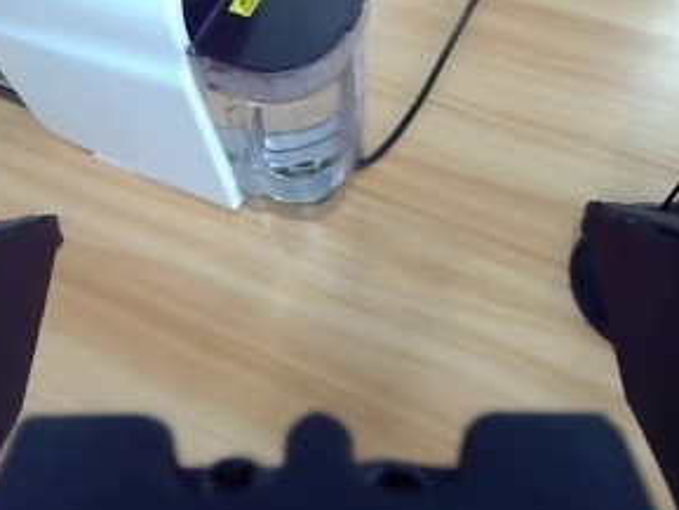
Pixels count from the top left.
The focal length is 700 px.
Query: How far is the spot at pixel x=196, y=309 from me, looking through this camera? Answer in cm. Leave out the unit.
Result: 47.2
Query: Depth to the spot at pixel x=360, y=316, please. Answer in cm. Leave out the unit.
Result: 46.3
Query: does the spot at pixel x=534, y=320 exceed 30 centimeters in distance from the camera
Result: Yes.
